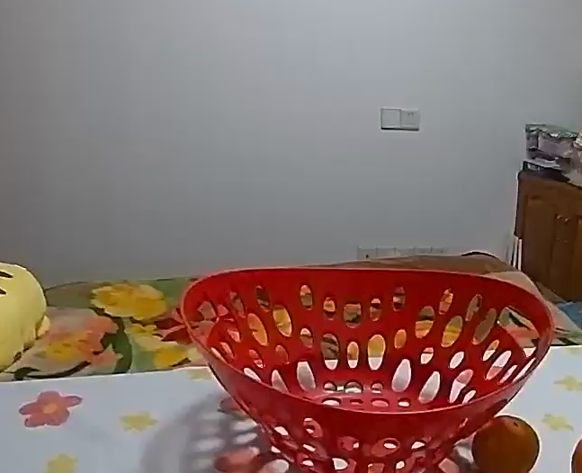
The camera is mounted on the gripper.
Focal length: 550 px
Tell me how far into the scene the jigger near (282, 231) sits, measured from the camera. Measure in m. no jigger in this image
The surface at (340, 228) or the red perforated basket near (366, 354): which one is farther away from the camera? surface at (340, 228)
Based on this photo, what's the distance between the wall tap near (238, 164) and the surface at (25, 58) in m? not in this picture
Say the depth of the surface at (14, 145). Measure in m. 2.05
